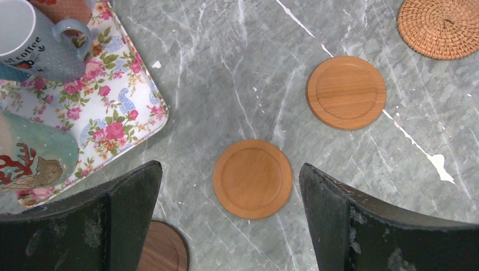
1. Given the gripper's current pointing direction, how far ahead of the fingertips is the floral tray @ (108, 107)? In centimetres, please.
14.7 cm.
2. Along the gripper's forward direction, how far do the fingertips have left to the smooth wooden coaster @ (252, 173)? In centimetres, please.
6.3 cm.
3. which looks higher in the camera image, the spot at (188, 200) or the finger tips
The finger tips.
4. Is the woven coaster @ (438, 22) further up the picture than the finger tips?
Yes.
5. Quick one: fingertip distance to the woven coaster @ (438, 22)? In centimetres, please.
32.1 cm.
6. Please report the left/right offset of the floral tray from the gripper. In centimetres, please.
16.5 cm to the left.
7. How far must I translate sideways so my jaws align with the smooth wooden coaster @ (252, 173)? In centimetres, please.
2.1 cm to the right.
